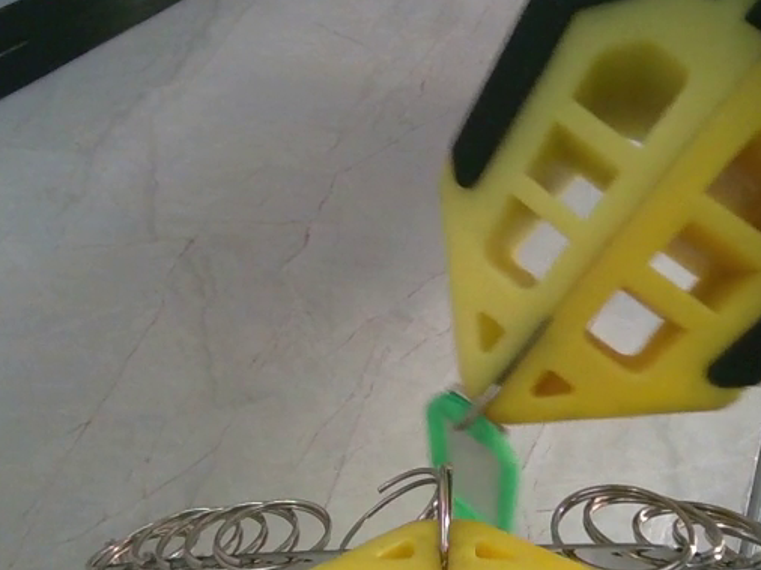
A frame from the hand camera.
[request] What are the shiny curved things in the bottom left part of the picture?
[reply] They are a row of silvery metal rings or wire loops.
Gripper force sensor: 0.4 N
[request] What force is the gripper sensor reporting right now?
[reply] 0.4 N
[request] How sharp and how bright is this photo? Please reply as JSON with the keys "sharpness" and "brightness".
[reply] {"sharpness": "somewhat soft", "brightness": "moderate"}
[request] Give the along-axis distance from the fingertip plane to the mint-green key at (472, 457). Report lengths in mm.
[reply] 17 mm.
[request] How far above or below the gripper's pointing line does the mint-green key at (472, 457) sit in the in-hand camera (mm)?
[reply] 6 mm up.
[request] Estimate the left/right move needed to align the gripper with the mint-green key at (472, 457). Report lengths in mm.
[reply] 5 mm right.
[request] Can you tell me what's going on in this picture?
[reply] Yellow gripper fingers are over a pale, marble-patterned surface, with a green-edged tag-like item at their tip and metal rings along the bottom of the view.
